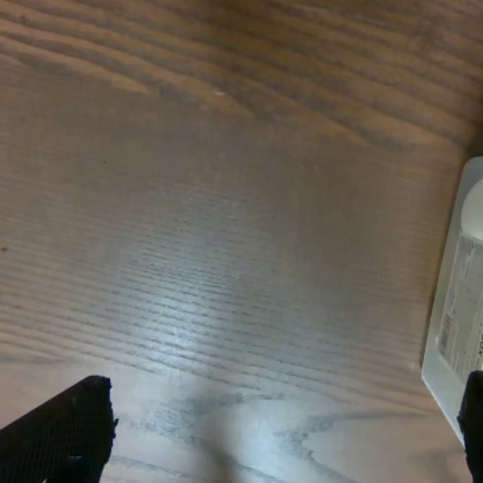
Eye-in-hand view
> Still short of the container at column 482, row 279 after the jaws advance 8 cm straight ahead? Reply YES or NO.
YES
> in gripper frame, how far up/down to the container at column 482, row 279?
down: 4.9 cm
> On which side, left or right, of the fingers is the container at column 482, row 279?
right
